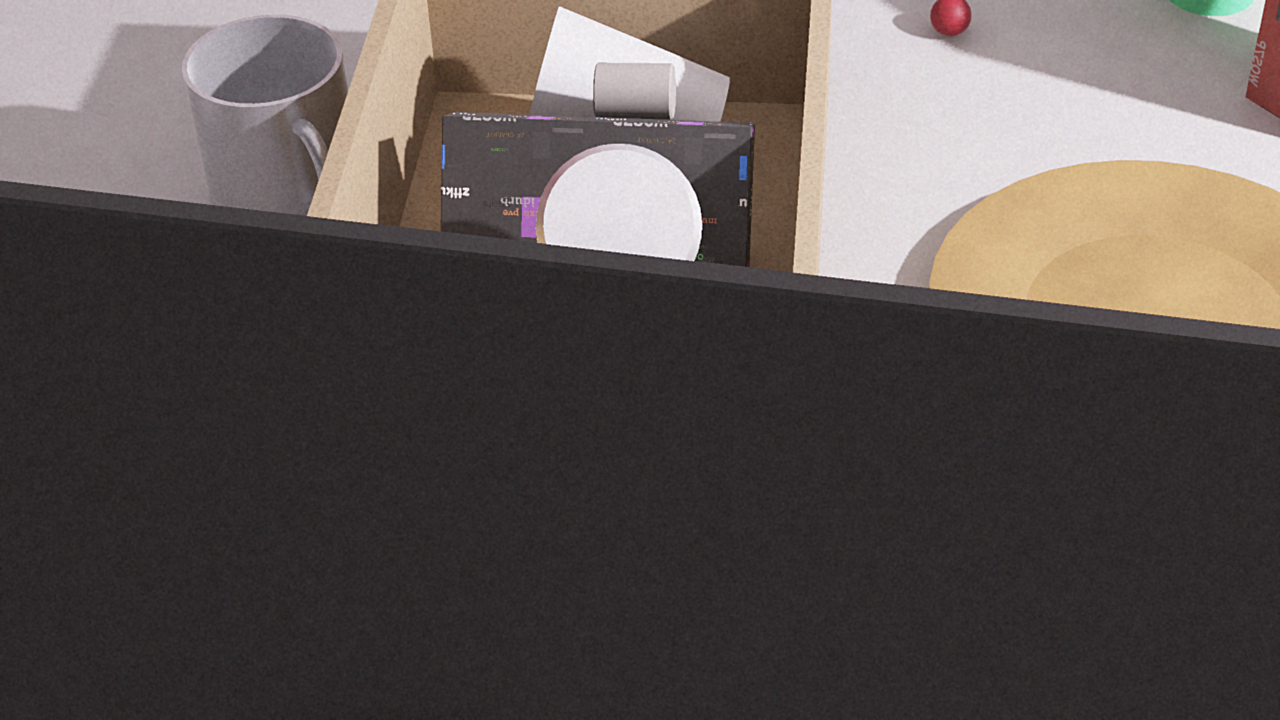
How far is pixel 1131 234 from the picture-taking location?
124.0 centimetres

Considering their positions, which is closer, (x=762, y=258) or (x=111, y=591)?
(x=111, y=591)

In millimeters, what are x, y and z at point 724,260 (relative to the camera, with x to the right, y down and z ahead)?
(46, -55, 1171)

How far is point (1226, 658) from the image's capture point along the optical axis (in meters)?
0.532

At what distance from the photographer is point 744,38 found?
1313 mm

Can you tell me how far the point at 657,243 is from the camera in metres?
1.090

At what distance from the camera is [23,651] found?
2.100 feet

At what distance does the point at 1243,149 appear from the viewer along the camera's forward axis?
4.273ft

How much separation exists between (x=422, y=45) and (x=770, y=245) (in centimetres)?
25.3

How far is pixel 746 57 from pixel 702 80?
0.240 feet

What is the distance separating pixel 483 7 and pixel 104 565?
2.517 ft

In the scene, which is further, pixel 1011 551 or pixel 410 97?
pixel 410 97

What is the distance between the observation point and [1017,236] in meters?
1.231

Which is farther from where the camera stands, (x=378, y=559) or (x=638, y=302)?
(x=378, y=559)

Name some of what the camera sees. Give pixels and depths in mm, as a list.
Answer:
- mug [269, 135]: 1206 mm
- cylinder [634, 90]: 1190 mm

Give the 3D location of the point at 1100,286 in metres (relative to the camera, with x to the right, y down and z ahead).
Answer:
(0.261, -0.042, 1.208)

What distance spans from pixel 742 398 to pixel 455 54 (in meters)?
0.872

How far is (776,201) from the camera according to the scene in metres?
1.273
